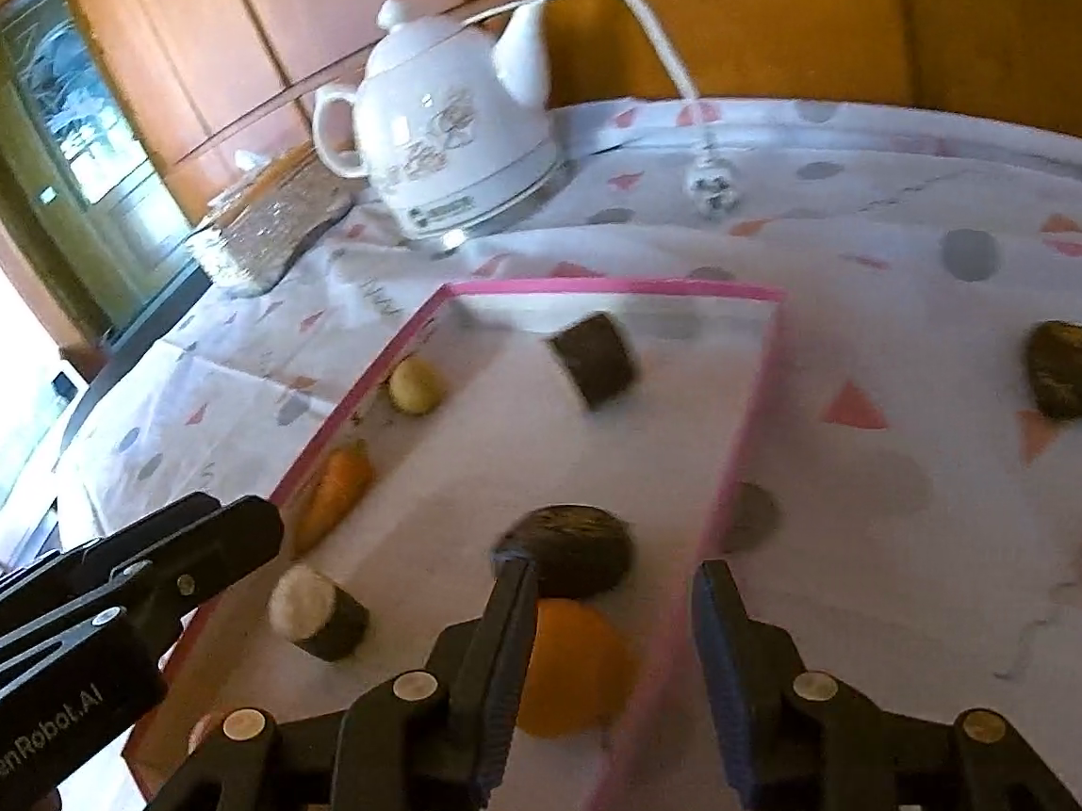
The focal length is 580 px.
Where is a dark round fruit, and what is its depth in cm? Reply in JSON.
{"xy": [581, 547], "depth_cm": 16.4}
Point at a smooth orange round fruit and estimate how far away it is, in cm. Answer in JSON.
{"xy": [581, 671], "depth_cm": 13.9}
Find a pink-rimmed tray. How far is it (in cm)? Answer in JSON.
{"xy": [513, 441], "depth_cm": 24.6}
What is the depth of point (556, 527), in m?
0.170
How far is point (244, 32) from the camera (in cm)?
55.5
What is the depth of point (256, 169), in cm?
50.2
